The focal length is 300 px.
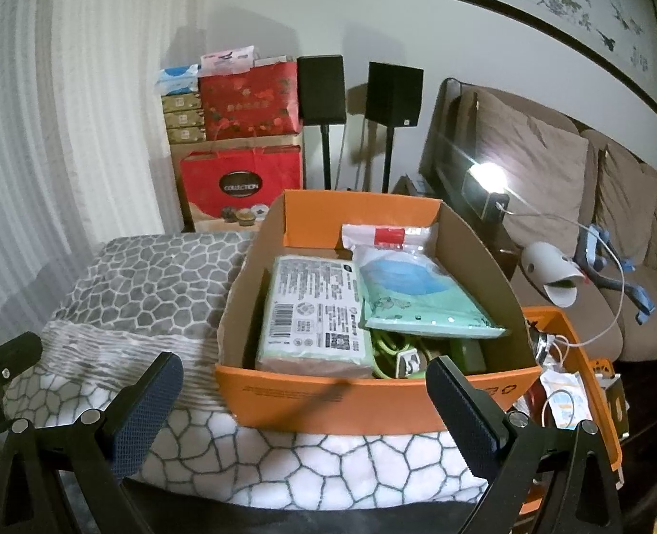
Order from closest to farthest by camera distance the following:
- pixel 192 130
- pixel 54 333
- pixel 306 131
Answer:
pixel 54 333 → pixel 192 130 → pixel 306 131

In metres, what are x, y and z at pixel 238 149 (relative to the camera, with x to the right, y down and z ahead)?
(-0.245, -0.327, 0.744)

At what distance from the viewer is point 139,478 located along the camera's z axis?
16.6cm

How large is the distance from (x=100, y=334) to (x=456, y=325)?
0.413m

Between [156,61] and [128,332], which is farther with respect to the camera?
[156,61]

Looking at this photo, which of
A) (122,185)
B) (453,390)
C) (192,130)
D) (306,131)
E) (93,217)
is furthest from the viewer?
(306,131)

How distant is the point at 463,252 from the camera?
358 mm

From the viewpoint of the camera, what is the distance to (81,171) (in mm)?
389

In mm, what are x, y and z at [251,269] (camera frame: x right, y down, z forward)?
(-75, 3, 282)

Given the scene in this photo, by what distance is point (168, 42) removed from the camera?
62.6 cm

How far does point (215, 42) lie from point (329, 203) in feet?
3.508

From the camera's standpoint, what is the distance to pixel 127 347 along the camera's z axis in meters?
0.283

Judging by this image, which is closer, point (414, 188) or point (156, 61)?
point (156, 61)

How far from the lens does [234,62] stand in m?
0.647

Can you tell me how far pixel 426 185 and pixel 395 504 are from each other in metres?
1.047

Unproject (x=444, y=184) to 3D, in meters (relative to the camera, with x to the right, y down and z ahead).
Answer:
(0.375, -0.263, 0.872)

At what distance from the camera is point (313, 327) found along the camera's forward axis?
0.225m

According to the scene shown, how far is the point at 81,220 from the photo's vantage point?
43.3 cm

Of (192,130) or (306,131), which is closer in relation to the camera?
(192,130)

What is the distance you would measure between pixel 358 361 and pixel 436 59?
121.4 centimetres

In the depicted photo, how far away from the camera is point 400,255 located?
1.241ft

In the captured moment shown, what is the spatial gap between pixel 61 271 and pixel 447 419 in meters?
0.734

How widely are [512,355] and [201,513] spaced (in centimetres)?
29.7
